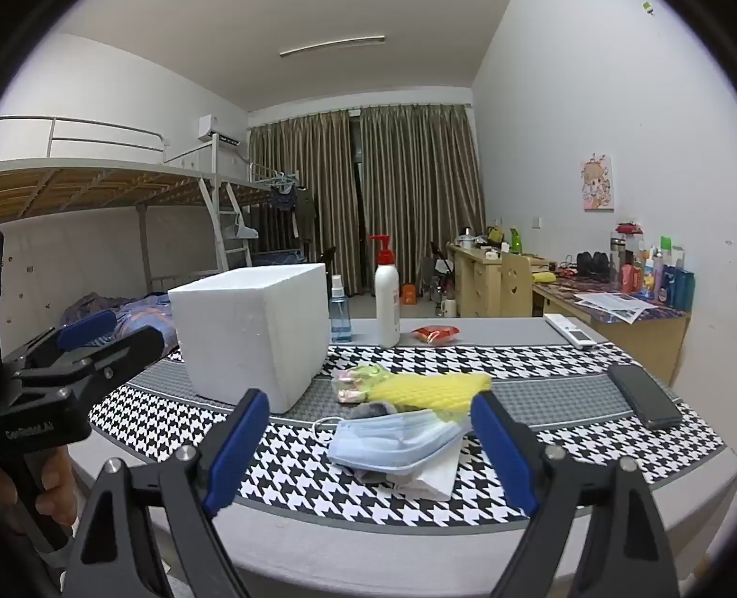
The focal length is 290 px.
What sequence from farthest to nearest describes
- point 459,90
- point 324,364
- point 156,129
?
point 459,90, point 156,129, point 324,364

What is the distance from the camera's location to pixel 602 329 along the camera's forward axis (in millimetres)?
589

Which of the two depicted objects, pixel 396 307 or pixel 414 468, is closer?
pixel 414 468

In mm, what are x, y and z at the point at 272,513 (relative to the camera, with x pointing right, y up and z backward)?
(-81, -178, -184)

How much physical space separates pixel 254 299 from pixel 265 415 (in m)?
0.207

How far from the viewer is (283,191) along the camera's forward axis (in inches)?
117.54

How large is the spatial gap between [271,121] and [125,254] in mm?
3025

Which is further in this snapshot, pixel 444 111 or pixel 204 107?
pixel 444 111

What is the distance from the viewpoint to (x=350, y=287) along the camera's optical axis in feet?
13.476

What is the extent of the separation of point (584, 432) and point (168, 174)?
2.135 meters

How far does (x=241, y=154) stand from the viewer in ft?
12.177

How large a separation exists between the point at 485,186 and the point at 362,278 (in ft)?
7.057

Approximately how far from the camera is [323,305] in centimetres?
43.7

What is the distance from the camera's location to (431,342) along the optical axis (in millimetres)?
517

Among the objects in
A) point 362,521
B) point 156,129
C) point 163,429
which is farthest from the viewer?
point 156,129

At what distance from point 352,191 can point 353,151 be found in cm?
63.0

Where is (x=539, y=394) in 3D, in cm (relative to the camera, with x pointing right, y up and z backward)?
(23.0, -12.5, -32.5)

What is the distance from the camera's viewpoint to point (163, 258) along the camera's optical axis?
2385 mm

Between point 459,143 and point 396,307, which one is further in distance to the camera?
point 459,143

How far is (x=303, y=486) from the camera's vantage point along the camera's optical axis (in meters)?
0.218

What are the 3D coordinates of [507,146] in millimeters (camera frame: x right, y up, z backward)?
(1395, 1558, -2398)

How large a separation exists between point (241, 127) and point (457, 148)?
3.205 m

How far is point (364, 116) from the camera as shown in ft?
11.572
